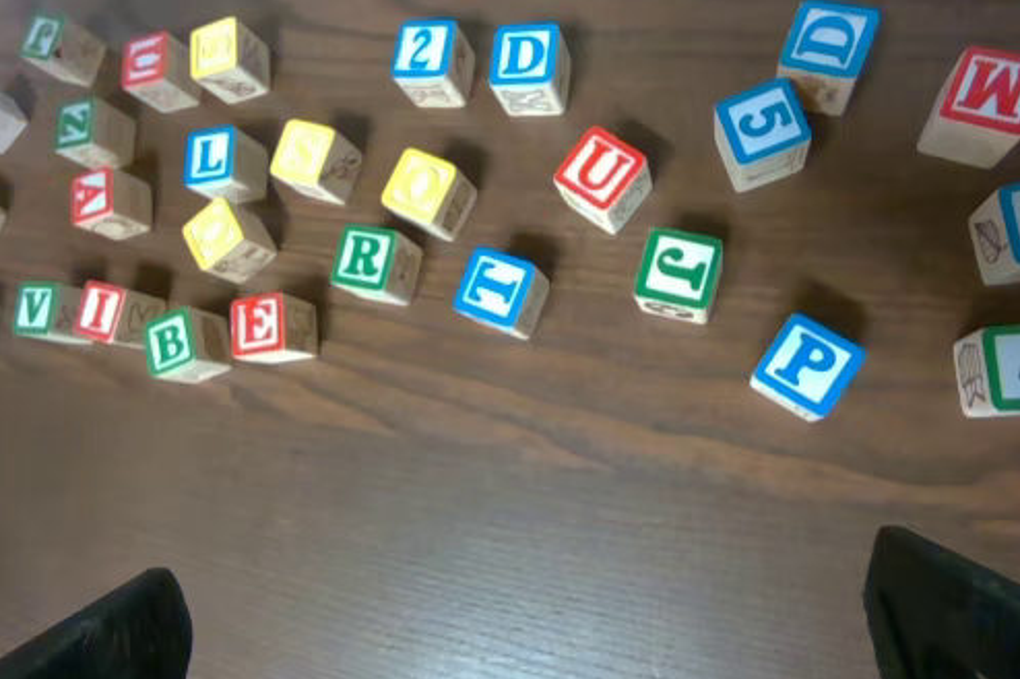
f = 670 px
> Sweeping a sheet leftward across the whole view, which ends up covered last: the yellow-faced cube near <430, 195> or the red-faced cube near <603, 180>?
the yellow-faced cube
> If a cover slid in from the right edge of the image, would the yellow-faced cube near <430, 195> be hidden after or before the red-faced cube near <603, 180>?
after
